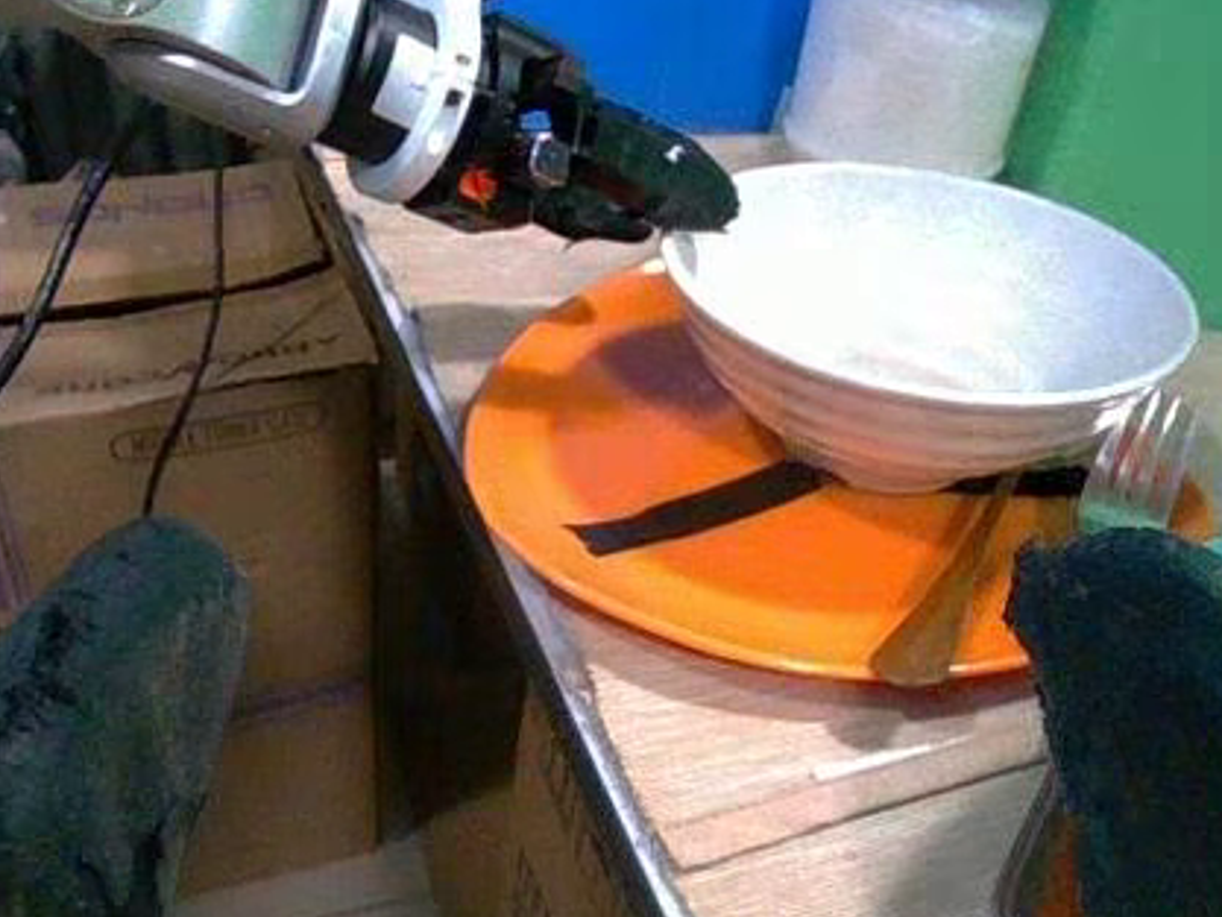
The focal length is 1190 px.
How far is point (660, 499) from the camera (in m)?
0.36
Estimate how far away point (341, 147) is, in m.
0.34
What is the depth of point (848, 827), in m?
0.28
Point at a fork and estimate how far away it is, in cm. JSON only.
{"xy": [1132, 484], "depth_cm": 34.0}
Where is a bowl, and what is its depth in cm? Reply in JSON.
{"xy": [933, 329], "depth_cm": 41.5}
